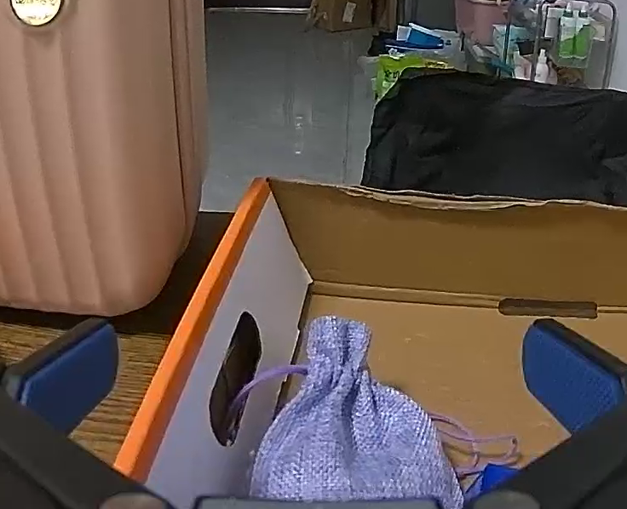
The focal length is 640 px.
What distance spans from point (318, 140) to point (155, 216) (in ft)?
7.309

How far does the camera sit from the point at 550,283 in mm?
332

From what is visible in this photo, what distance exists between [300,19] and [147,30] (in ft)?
13.594

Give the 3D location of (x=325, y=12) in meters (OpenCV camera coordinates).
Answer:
(0.076, -1.522, 3.817)

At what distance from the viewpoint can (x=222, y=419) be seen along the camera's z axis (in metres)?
0.227

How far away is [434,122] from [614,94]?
1.047 ft

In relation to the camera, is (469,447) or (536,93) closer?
(469,447)

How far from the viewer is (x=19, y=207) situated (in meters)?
0.276

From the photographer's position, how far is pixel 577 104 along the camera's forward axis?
98.1 centimetres

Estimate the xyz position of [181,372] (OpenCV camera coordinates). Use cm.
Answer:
(-4.4, 4.0, 20.7)

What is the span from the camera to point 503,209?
12.32 inches

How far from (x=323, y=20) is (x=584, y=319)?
12.567ft

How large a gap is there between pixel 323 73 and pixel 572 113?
2311mm

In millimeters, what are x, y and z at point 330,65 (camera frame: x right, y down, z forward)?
(87, -994, 3269)

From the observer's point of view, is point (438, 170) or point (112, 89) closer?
point (112, 89)

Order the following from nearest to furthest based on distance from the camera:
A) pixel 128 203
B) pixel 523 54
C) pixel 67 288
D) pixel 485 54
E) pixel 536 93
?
pixel 128 203
pixel 67 288
pixel 536 93
pixel 523 54
pixel 485 54

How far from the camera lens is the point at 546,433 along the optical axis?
0.878ft

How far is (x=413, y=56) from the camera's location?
2.467 meters

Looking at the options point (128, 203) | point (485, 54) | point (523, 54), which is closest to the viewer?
point (128, 203)

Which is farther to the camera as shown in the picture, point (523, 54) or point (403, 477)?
point (523, 54)

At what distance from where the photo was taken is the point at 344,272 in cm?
34.7

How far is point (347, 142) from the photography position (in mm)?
2459

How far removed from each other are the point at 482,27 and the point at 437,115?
4.703 ft
